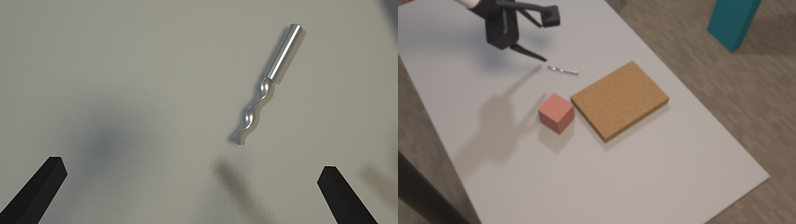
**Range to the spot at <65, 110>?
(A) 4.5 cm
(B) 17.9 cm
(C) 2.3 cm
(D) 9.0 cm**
(B)

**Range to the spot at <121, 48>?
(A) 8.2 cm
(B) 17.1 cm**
(B)

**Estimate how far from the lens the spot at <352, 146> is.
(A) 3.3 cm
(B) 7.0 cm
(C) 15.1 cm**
(C)

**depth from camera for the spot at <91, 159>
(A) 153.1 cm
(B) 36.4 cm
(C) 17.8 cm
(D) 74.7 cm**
(C)

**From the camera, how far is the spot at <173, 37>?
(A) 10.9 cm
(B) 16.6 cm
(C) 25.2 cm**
(B)

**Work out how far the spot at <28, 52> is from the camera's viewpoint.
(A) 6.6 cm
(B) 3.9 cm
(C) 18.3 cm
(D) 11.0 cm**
(C)

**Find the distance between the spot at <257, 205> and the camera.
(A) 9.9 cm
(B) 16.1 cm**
(B)

